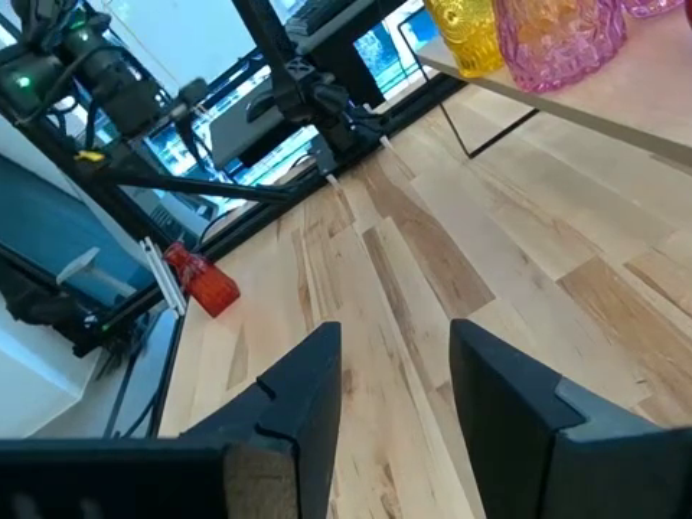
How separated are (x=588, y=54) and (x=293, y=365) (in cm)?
27.1

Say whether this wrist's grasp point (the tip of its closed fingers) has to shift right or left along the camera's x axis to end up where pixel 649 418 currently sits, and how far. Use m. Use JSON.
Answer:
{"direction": "right", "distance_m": 0.159}

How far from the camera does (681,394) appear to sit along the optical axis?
0.848ft

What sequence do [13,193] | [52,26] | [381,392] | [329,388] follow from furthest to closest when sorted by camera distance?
[13,193], [52,26], [381,392], [329,388]

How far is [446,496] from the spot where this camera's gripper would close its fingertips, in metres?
0.24

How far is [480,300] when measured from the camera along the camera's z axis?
1.309ft

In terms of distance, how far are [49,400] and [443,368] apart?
3378mm

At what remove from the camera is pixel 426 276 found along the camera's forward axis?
467 millimetres

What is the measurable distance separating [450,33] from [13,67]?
45.0 cm

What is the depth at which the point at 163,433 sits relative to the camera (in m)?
0.54

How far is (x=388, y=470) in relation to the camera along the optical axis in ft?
1.10

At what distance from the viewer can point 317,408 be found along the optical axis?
70 mm

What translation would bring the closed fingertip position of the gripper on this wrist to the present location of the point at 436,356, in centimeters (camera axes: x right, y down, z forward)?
(6.2, 6.2, 27.6)

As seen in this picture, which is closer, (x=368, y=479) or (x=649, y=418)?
(x=649, y=418)

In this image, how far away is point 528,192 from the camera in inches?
18.30

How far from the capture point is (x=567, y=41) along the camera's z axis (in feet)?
0.86

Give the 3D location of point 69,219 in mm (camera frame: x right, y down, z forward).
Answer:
(-1915, -275, 3258)

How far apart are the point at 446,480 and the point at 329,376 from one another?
0.27 m

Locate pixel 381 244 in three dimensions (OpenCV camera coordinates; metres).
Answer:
(0.043, -0.018, 0.559)

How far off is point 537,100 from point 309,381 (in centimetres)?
27.7

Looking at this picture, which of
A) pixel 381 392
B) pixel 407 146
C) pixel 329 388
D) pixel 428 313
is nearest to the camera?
pixel 329 388

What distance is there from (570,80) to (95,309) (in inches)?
36.41

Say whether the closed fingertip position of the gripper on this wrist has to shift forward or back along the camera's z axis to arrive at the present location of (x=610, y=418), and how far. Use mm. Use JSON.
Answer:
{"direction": "back", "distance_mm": 47}

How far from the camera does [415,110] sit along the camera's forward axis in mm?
774

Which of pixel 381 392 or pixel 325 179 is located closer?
pixel 381 392

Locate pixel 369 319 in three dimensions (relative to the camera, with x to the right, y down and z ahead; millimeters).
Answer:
(24, 60, 470)

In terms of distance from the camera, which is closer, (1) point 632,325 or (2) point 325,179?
(1) point 632,325
